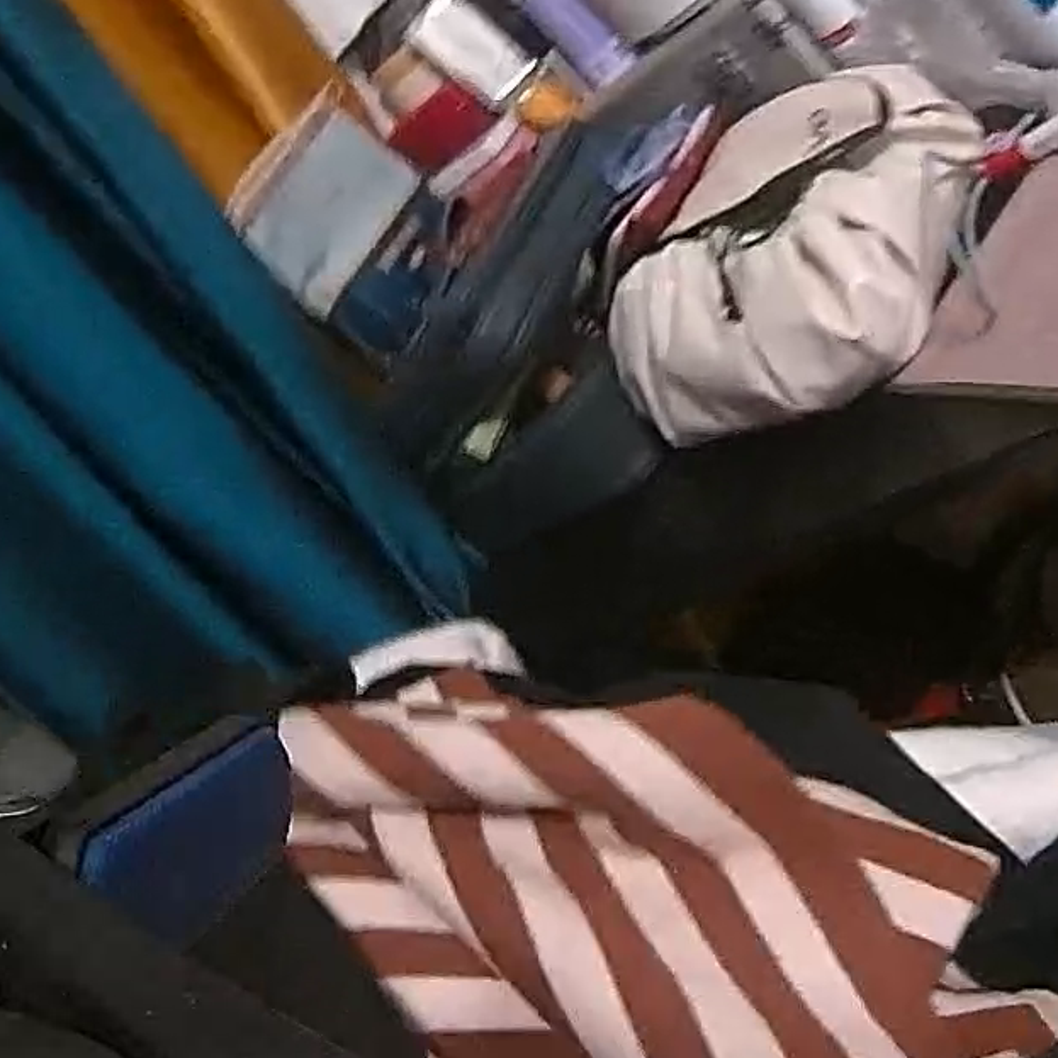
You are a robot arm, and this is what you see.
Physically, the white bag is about 25.5 centimeters in length.
